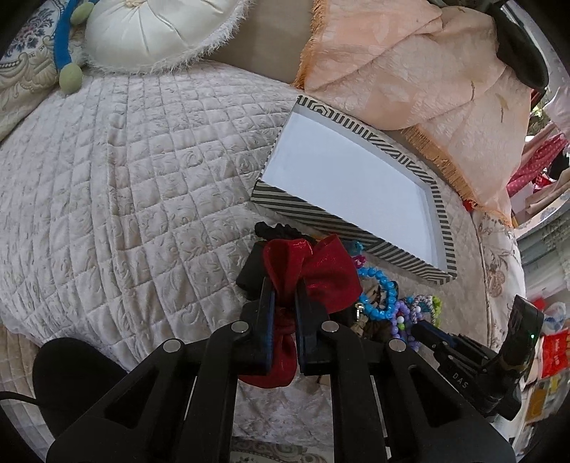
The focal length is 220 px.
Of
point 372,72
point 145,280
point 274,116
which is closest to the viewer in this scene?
point 145,280

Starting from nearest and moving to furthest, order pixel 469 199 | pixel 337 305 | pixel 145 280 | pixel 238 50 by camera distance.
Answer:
pixel 337 305, pixel 145 280, pixel 238 50, pixel 469 199

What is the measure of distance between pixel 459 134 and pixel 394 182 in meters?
0.289

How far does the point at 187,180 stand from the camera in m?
0.219

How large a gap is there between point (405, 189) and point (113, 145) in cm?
47.4

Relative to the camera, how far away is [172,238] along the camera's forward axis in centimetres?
18.4

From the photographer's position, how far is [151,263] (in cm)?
16.6

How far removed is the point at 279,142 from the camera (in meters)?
0.287

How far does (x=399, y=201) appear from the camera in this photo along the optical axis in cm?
33.6

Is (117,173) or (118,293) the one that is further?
(117,173)

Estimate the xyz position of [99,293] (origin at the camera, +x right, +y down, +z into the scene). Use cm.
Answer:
(-15.9, 5.2, 13.7)

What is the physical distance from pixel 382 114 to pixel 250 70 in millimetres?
331

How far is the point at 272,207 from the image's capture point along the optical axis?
22.9 centimetres

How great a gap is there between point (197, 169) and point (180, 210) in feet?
0.193

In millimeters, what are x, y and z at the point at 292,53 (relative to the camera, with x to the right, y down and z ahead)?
(23, -408, 374)

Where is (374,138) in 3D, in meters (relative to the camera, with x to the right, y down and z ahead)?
(0.169, -0.174, 0.348)

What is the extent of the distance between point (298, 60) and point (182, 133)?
0.336 m

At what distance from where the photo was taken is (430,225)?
34.8cm

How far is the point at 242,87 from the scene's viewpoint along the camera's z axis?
0.343 meters

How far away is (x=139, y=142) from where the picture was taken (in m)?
0.216

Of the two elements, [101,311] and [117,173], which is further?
[117,173]

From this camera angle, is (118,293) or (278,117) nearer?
(118,293)

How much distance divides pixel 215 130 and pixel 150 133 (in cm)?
9.0
